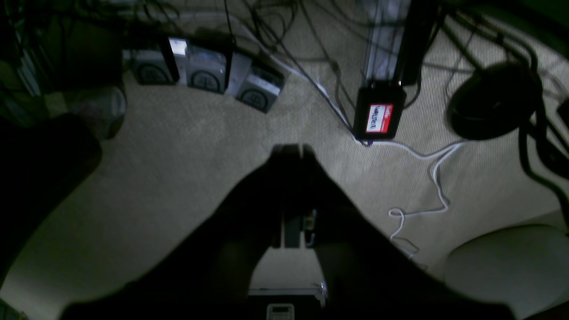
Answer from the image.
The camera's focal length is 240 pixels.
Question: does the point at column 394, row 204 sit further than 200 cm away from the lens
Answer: No

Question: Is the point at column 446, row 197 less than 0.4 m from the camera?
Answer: No

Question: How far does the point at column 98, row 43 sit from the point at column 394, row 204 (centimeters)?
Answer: Looks like 94 cm.

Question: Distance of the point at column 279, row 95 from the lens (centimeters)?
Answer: About 60 cm from the camera.

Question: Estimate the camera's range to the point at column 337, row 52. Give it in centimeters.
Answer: Around 53 cm.

